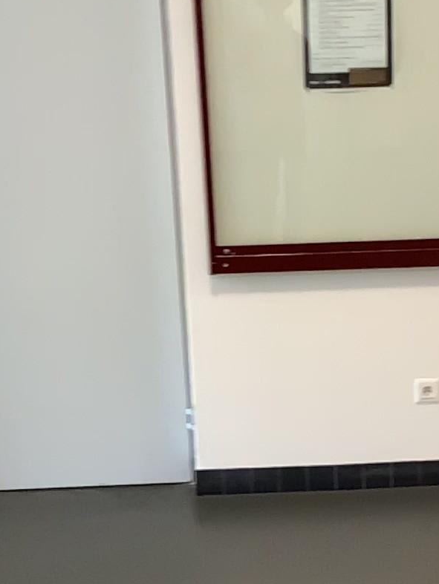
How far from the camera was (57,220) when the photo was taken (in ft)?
13.3

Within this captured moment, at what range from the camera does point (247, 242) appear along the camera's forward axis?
391 cm

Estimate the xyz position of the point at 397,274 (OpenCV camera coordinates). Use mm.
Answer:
(596, -56, 3921)

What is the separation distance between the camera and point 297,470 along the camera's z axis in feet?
13.5

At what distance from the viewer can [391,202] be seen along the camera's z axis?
386 cm

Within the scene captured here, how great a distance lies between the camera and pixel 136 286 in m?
4.10

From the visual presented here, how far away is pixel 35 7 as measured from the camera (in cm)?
391

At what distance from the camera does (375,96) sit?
12.4 ft

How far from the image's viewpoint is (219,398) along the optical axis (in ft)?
13.3

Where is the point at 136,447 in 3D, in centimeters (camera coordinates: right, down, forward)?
(-30, 56, 424)

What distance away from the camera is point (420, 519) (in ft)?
12.4
